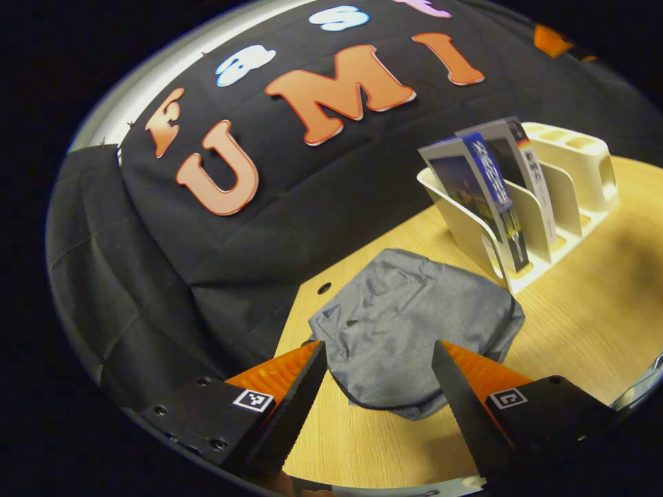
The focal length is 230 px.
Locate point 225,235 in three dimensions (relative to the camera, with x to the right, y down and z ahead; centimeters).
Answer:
(-40.4, -5.8, 76.6)

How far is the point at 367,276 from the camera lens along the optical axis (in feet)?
1.734

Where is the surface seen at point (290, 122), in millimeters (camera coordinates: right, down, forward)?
(-147, -434, 570)

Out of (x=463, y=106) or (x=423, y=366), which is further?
(x=463, y=106)

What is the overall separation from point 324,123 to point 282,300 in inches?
29.95

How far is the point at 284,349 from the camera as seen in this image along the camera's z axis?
1.856 feet

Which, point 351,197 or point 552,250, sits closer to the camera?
point 552,250

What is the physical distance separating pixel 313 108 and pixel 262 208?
40.0 centimetres

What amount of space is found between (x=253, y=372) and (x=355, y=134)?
66.8 cm

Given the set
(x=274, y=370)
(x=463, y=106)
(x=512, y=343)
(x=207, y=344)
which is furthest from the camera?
(x=207, y=344)

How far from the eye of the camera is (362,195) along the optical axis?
2.213 ft

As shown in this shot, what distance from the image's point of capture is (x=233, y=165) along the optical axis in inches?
25.59

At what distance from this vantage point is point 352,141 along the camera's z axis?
0.584 meters

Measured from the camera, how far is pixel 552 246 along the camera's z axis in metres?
0.236

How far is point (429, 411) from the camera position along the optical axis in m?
0.180

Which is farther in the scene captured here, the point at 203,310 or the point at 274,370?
the point at 203,310

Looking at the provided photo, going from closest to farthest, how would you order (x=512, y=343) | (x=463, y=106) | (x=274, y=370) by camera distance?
1. (x=274, y=370)
2. (x=512, y=343)
3. (x=463, y=106)

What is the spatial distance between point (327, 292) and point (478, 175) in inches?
22.42

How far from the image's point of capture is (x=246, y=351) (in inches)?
34.77

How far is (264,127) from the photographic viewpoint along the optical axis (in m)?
0.582

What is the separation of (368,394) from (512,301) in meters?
0.245

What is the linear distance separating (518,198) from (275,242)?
72.4 cm

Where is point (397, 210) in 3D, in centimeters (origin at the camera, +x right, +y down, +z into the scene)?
(21.6, -14.4, 69.8)
